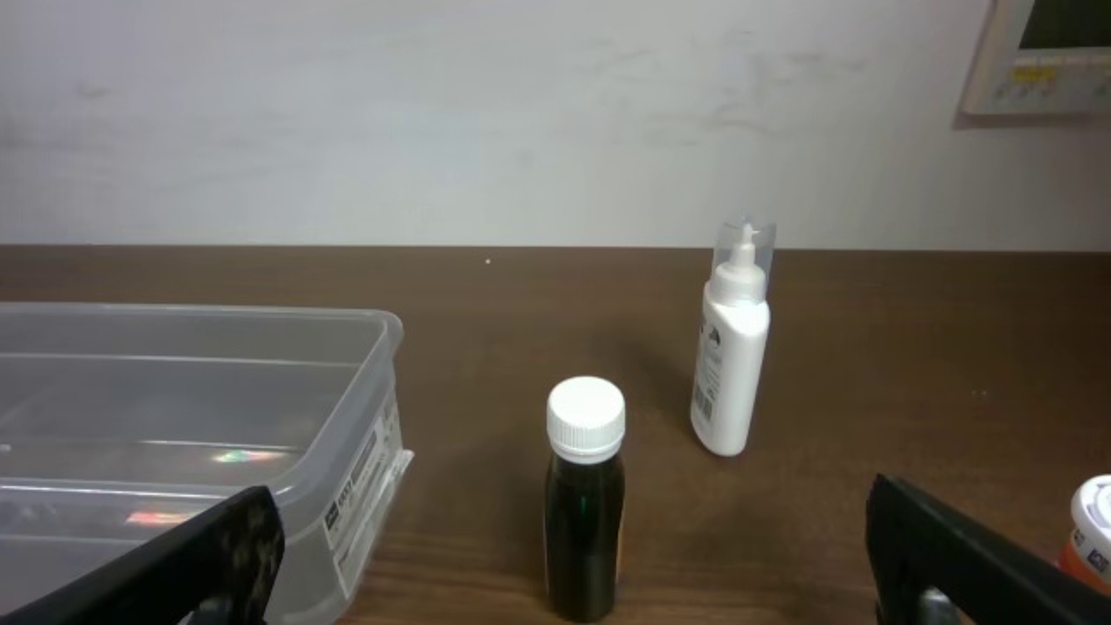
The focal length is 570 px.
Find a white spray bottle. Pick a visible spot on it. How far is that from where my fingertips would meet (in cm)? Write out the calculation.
Where the fingertips would meet: at (549, 517), depth ≈ 9.5 cm
White spray bottle: at (735, 304), depth ≈ 29.8 cm
Forward = object depth − fingertip depth = 29.8 − 9.5 = 20.3 cm
Right of the fingertips ≈ 9.8 cm
Down from the fingertips ≈ -3.8 cm
Total distance = √(forward² + right² + down²) = √(20.3² + 9.8² + (-3.8)²) = 22.9 cm
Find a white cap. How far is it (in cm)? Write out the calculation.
Position in the image: (584, 400)
Edge pixels: (585, 377), (585, 464)
Size in the image = 464 − 377 = 87 px
True size ≈ 3.4 cm
Distance = focal length × true size / size in the image = 570 × 3.4 / 87 = 22.3 cm
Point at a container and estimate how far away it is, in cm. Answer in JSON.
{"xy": [176, 405], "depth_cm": 34.6}
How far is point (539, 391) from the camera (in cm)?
40.1
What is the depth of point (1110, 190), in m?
0.549
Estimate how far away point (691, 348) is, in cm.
44.5
